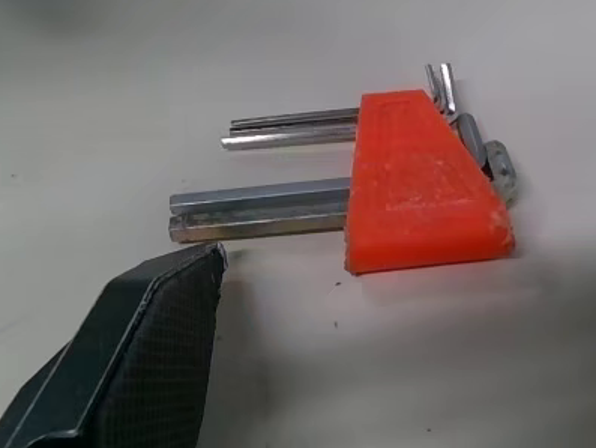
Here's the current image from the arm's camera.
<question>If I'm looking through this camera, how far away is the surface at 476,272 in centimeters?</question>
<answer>~10.3 centimeters</answer>
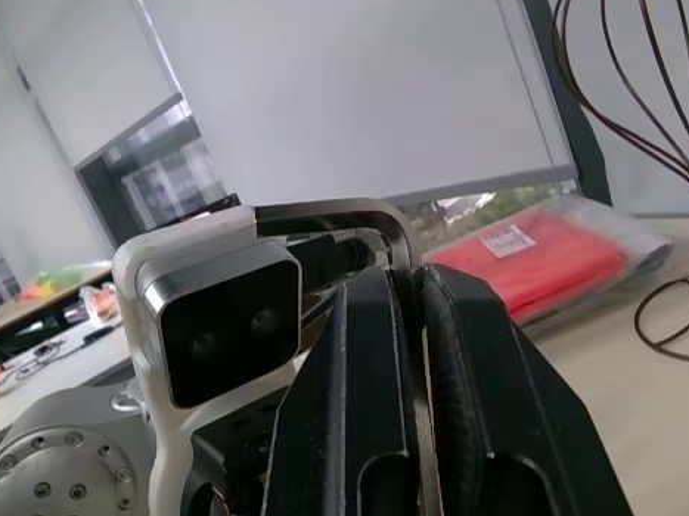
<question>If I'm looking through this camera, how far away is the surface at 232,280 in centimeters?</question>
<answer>~15.1 centimeters</answer>
